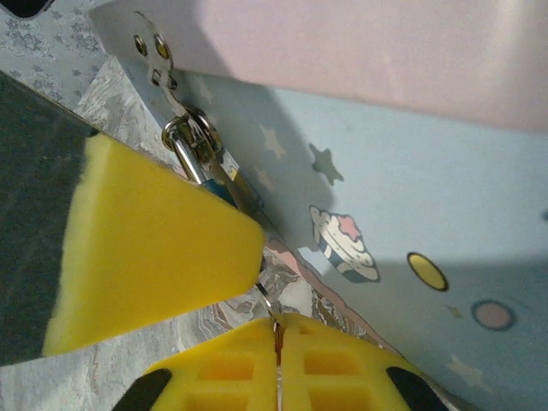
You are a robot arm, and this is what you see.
Query: Need the closer of point x=41, y=386 and point x=384, y=372 to the camera.
Result: Point x=384, y=372
Query: point x=27, y=367 further than 500 millimetres from cam
(yes/no)
Result: No
Query: Distance from point x=145, y=341 to point x=384, y=372? [millimeters]
Result: About 195 millimetres
Query: How far back from the lens is point x=116, y=104? [millimeters]
Result: About 420 millimetres
Query: How far away from the viewer does point x=145, y=341 sit? [millimeters]
Result: About 216 millimetres
Query: Camera distance of point x=172, y=398? [millimeters]
Result: About 56 millimetres
Query: what depth is point x=126, y=99 at
[millimeters]
Result: About 410 millimetres
